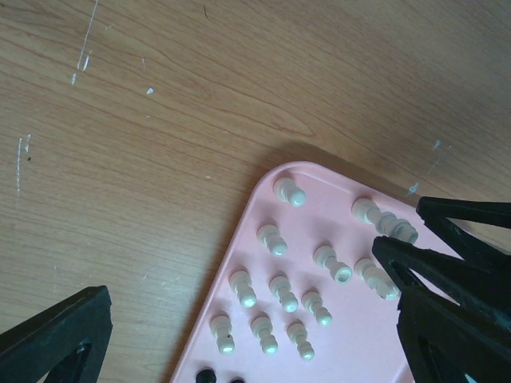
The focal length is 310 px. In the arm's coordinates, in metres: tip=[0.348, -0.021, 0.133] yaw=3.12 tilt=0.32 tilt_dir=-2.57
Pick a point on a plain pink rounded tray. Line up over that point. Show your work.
Plain pink rounded tray: pixel (359, 349)
Spot straight below the gripper: (206, 200)
Gap right in the image ≈ 0.129 m
Gap up in the image ≈ -0.147 m
Image right, in the arm's axes = (cos(yaw), sin(yaw)) = (cos(3.12), sin(3.12)) = (-1.000, 0.022)
Image up, in the arm's axes = (-sin(yaw), cos(yaw)) = (-0.022, -1.000)
Move = gap right * image right + gap up * image up = 0.129 * (-1.000, 0.022) + (-0.147) * (-0.022, -1.000) = (-0.126, 0.150) m
Target = tip + move = (0.348, -0.021) + (-0.126, 0.150) = (0.222, 0.129) m
Distance to move = sqrt((-0.126)^2 + 0.150^2) = 0.196 m
Lined up before the move (within 0.02 m)? 0.196 >= 0.02, so no
